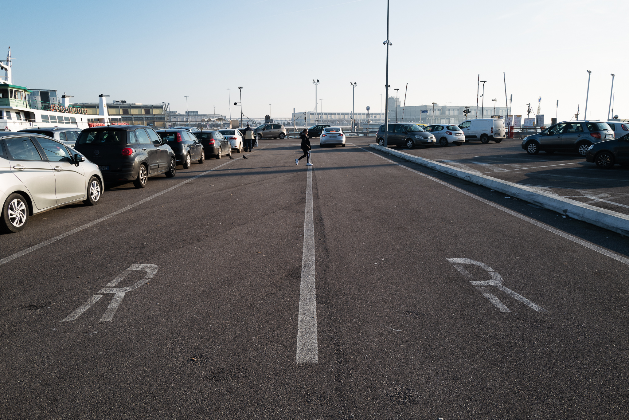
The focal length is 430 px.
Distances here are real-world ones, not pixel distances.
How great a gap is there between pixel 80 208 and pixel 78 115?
1507 inches

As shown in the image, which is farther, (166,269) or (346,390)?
(166,269)

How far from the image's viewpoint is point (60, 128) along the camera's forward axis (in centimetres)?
1641

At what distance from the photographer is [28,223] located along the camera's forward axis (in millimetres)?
7738

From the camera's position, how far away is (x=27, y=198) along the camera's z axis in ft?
24.0

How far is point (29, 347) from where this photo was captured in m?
3.36

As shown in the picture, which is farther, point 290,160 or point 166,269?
point 290,160

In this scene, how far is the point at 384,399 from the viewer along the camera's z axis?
8.95 ft

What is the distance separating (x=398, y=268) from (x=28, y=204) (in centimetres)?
634

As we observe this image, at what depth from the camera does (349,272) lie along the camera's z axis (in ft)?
16.6

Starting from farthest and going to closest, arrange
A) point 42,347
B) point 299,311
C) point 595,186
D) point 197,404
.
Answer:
point 595,186 > point 299,311 > point 42,347 > point 197,404

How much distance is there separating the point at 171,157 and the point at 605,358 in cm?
1367

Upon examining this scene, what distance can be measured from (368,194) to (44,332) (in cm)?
818

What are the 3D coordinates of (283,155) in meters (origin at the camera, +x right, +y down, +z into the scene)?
(-1.82, -3.25, 25.56)

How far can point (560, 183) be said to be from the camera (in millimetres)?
12281

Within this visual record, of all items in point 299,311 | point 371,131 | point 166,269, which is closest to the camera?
point 299,311

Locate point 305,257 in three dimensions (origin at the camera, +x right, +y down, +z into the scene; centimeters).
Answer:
(-12, 63, 565)

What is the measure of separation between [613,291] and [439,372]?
2661 mm

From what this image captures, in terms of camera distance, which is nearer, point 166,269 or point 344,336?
point 344,336

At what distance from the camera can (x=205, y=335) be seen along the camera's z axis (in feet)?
11.6

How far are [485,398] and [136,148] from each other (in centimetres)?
1148

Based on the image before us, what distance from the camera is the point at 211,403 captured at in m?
2.69

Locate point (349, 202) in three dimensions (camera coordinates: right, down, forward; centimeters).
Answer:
(79, -16, 966)
